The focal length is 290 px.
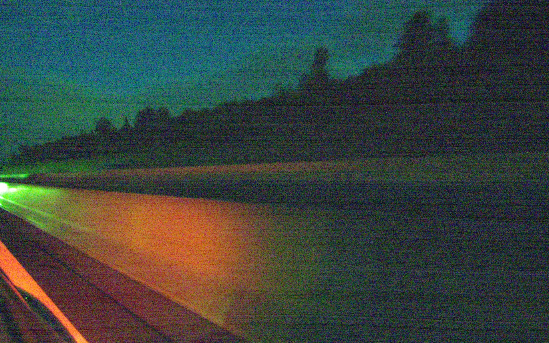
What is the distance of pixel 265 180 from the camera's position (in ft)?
16.4

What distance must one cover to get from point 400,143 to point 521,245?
26503mm

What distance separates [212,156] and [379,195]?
42.6m

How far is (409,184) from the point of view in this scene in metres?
3.46

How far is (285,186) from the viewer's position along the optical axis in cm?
469

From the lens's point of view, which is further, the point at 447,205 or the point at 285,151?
the point at 285,151

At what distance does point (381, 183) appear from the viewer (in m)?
3.64

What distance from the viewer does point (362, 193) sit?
3780 mm

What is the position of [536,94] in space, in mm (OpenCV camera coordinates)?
(22138, -6164, 23731)

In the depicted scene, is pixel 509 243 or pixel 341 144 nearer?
pixel 509 243

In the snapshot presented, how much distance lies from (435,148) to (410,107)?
977 cm

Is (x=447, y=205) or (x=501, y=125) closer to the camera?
(x=447, y=205)

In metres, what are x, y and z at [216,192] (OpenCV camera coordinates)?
(-1.04, 0.41, 5.52)

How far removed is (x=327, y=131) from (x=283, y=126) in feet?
31.2

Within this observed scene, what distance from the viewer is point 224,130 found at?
48.6 m

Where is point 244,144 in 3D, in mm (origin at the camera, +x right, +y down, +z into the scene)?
(-3997, -3895, 43431)

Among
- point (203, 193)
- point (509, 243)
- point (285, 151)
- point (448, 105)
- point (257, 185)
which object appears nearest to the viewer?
point (509, 243)

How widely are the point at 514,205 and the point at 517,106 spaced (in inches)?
1110

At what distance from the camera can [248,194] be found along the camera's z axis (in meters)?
4.78

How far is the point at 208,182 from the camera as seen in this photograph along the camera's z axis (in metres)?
6.04

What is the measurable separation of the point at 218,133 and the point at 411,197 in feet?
155

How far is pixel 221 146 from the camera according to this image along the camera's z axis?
1850 inches

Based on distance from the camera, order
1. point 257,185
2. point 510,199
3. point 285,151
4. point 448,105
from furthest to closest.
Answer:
point 285,151 > point 448,105 > point 257,185 > point 510,199
